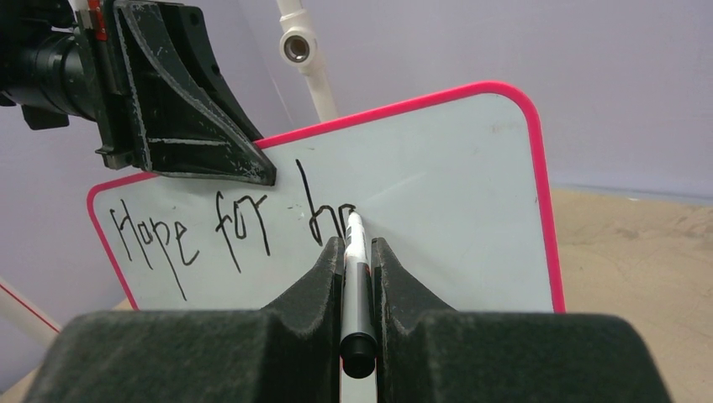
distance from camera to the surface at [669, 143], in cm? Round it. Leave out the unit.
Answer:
45
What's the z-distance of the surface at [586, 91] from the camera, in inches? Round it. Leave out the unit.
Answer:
19
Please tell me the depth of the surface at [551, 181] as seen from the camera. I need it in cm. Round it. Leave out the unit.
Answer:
57
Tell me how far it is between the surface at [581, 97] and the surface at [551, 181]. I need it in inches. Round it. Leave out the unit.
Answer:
5
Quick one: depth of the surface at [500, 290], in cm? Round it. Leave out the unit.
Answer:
21
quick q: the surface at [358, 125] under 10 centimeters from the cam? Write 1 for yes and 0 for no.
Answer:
0
